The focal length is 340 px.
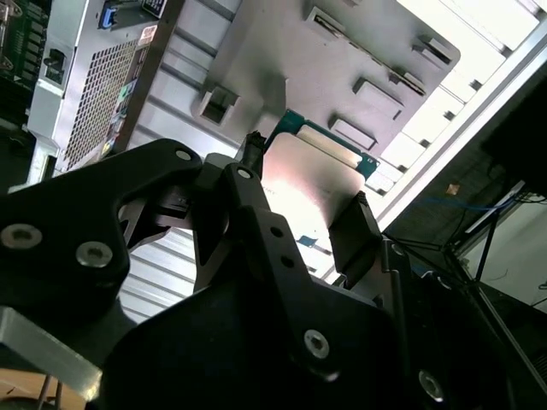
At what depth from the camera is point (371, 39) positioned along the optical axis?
13.28 inches

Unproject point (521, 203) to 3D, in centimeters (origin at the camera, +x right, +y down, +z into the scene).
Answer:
(93.9, 0.4, 126.0)

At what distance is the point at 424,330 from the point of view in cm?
8.4

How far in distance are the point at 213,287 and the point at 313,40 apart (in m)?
0.324

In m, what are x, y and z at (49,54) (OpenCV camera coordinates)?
(-0.132, -0.088, 0.198)

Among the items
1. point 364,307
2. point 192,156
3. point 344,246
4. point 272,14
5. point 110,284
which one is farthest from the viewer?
point 272,14

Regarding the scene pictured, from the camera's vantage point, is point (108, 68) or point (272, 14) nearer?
point (108, 68)

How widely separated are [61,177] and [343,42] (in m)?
0.327

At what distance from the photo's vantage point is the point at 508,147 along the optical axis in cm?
117.0

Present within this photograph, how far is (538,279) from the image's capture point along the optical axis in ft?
4.875

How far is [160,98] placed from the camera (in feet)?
1.237

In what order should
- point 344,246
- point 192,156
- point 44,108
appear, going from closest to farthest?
point 192,156 → point 344,246 → point 44,108

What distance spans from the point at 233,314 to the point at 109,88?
27.5cm

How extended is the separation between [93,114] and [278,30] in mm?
191

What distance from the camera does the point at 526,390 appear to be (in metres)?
0.084

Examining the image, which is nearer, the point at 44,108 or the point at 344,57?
the point at 44,108

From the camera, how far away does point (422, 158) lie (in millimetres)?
413

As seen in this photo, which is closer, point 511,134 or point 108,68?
point 108,68

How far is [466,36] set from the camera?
0.344 m

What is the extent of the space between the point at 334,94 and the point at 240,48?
11.0 cm

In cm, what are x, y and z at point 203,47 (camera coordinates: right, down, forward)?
(-7.0, -15.9, 34.5)

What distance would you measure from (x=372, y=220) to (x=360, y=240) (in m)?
0.012

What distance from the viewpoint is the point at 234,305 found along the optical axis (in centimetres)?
7.4
